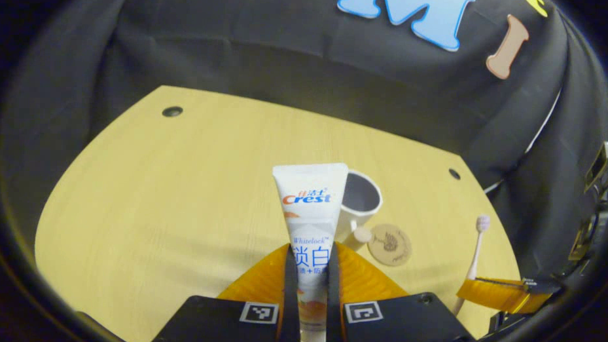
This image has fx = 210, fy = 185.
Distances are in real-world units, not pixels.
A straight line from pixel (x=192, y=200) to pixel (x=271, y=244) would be 7.3 inches long.
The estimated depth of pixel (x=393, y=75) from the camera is 20.9 inches.
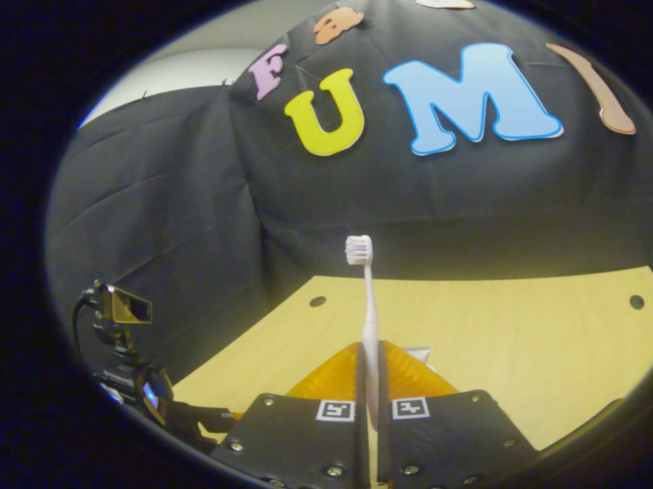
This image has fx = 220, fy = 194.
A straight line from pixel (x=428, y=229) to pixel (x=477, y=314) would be 10.2 inches long.
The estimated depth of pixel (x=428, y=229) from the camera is 19.4 inches.
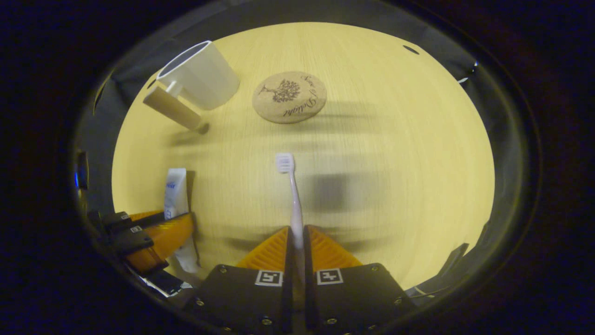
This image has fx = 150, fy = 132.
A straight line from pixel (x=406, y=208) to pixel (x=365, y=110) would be 5.1 inches long.
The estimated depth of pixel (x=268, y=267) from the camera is 3.0 inches.
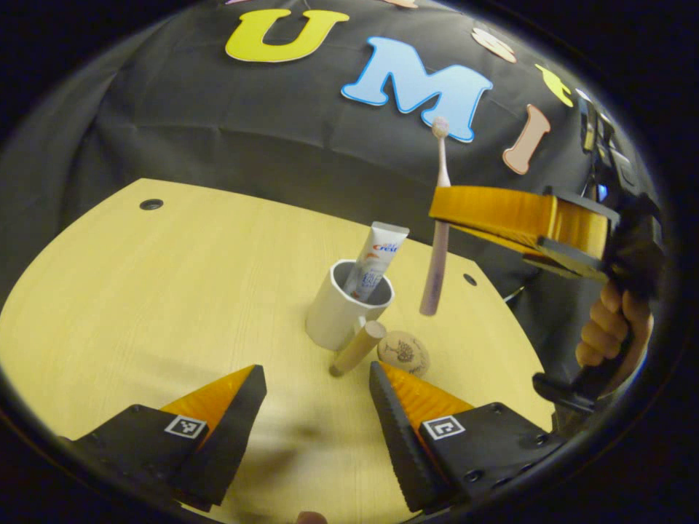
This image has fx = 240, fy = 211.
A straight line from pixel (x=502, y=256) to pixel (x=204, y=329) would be 39.8 inches long.
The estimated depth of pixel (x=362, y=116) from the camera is 19.6 inches.
